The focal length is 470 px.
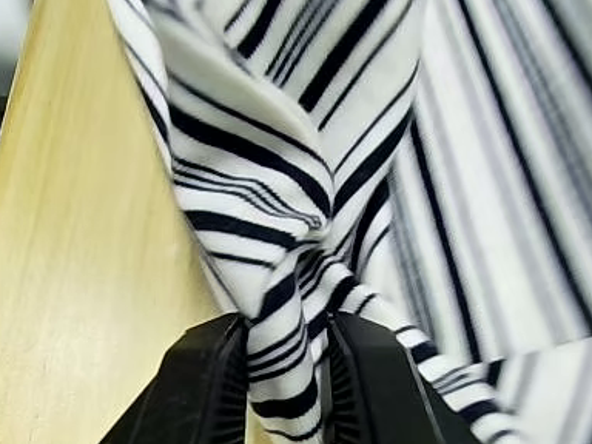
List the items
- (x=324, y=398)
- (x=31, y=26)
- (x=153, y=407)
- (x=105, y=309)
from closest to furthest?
(x=153, y=407) → (x=324, y=398) → (x=105, y=309) → (x=31, y=26)

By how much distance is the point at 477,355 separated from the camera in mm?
98

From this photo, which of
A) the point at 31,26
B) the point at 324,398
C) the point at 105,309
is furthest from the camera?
the point at 31,26

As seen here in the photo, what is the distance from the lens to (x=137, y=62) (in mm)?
146

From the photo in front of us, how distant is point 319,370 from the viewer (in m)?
0.088

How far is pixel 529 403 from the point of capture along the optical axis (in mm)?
92

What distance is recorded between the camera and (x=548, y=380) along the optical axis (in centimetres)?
9.4

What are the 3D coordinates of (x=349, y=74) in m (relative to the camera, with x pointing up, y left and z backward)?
(0.034, -0.013, -0.118)

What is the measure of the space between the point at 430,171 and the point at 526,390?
5.3 centimetres

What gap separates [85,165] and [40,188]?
0.017 metres

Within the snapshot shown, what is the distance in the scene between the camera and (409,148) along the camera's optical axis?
116mm

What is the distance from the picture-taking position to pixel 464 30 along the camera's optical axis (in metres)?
0.127

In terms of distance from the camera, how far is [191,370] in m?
0.069

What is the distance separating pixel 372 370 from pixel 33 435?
0.309 ft

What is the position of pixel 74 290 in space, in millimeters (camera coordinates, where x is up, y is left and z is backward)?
(-19, 60, -125)

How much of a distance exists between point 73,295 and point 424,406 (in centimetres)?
10.1

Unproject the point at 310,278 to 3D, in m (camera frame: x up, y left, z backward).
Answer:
(-0.012, -0.003, -0.098)

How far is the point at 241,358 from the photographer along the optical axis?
85 mm

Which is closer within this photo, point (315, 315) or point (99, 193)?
point (315, 315)

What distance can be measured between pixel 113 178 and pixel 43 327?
4.5cm

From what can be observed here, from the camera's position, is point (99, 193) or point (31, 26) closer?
point (99, 193)

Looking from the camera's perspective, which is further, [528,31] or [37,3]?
[37,3]
